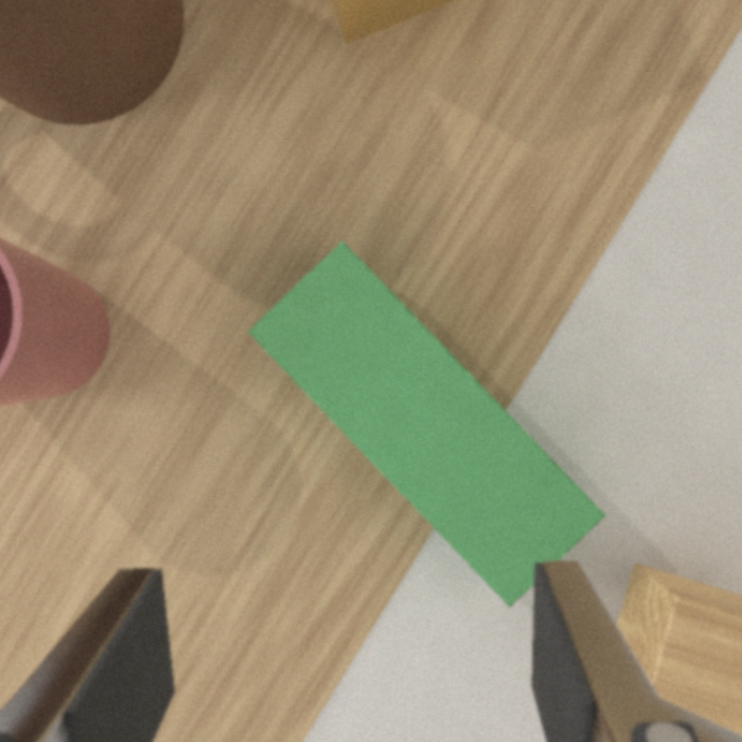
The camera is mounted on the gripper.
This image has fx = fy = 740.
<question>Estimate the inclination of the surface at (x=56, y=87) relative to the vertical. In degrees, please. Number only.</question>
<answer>4</answer>
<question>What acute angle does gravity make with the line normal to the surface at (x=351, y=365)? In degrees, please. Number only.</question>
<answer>0</answer>
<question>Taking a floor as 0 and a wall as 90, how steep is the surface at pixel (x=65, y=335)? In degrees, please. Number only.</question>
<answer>86</answer>
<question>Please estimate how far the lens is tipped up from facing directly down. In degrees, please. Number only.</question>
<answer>3</answer>
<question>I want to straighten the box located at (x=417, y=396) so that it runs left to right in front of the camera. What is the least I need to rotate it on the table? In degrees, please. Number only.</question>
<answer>46</answer>
